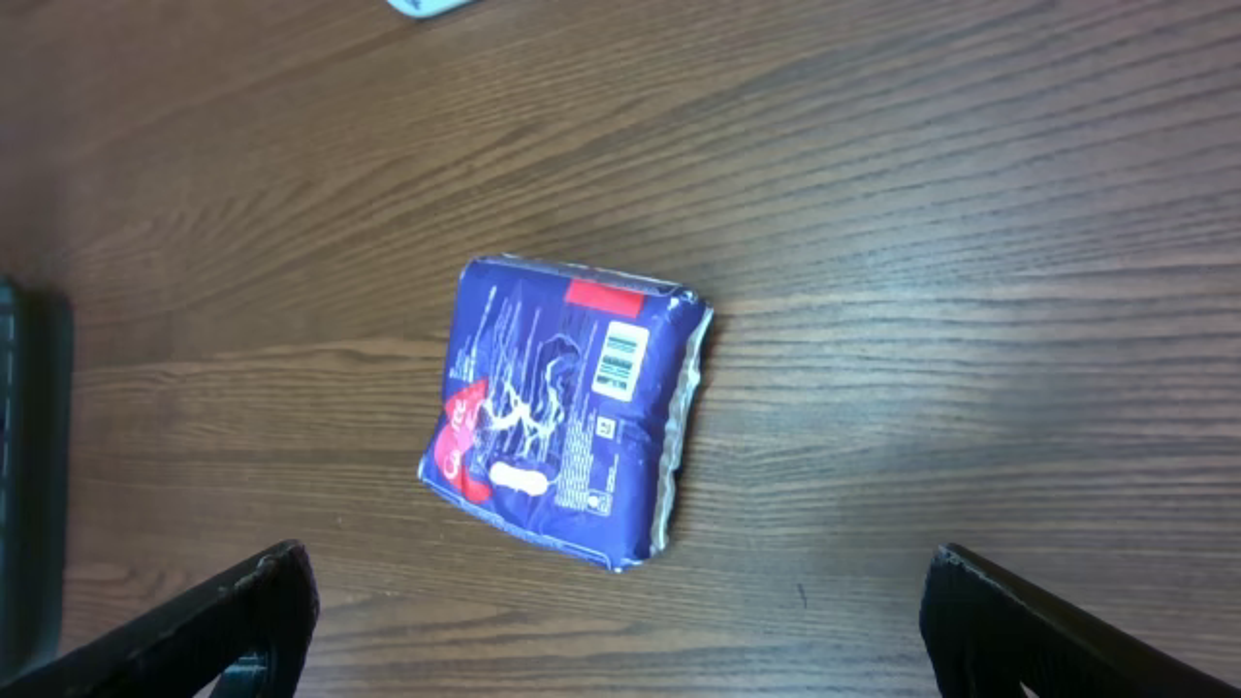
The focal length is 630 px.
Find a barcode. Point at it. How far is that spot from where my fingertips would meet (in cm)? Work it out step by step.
Where the fingertips would meet: pixel (613, 576), depth ≈ 9.5 cm
Barcode: pixel (627, 338), depth ≈ 28.2 cm
Ahead = object depth − fingertip depth = 28.2 − 9.5 = 18.7 cm
Right of the fingertips ≈ 0.6 cm
Down from the fingertips ≈ -3.8 cm
Straight-line distance = √(ahead² + right² + down²) = √(18.7² + 0.6² + (-3.8)²) = 19.1 cm
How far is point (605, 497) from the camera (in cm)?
28.1
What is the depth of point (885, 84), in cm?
30.1
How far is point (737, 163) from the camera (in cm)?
32.7
